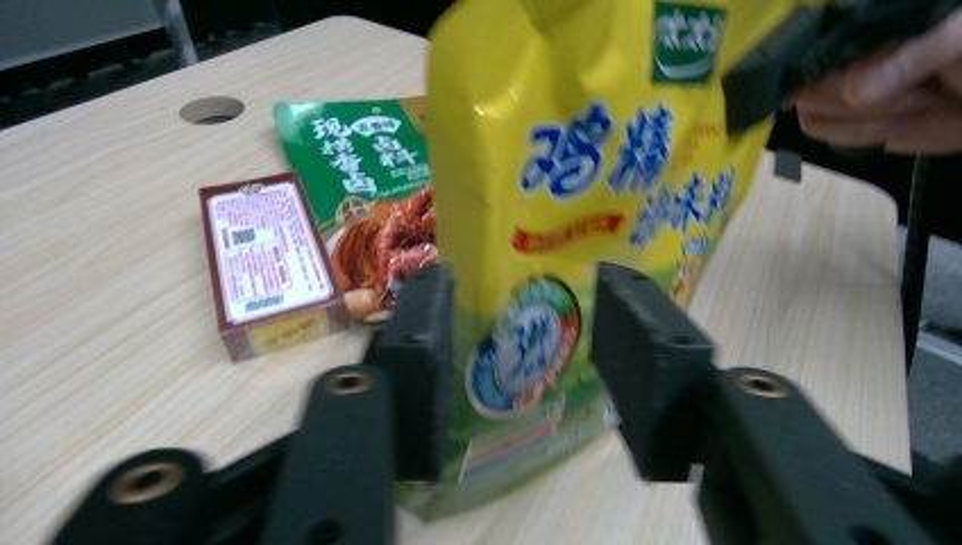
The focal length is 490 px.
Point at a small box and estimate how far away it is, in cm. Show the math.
Pixel: (277, 296)
Edges: (211, 277), (322, 245)
Size in pixels = √((322 − 211)² + (277 − 245)²) = 116 px
Physical size ≈ 5.6 cm
Depth = focal length × physical size / size in pixels = 490 × 5.6 / 116 = 23.7 cm
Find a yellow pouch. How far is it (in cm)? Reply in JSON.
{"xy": [593, 171], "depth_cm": 12.5}
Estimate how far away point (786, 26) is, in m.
0.141
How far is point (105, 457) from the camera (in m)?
0.204
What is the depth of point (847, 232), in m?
0.357
